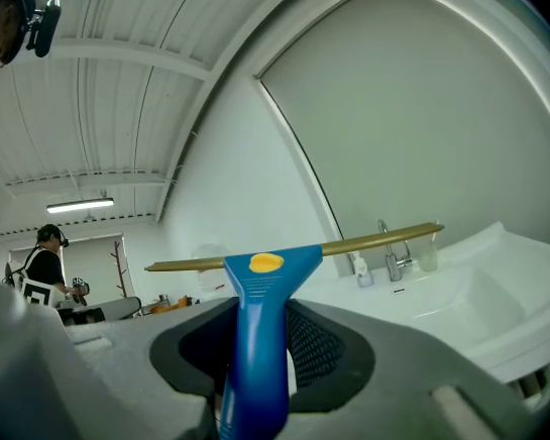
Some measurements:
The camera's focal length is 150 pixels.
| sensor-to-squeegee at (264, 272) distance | 108mm |
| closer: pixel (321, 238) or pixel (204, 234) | Pixel (321, 238) |
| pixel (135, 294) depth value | 2630mm |
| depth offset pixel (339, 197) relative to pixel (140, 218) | -2380mm |
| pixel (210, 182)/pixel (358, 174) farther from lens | Pixel (210, 182) |
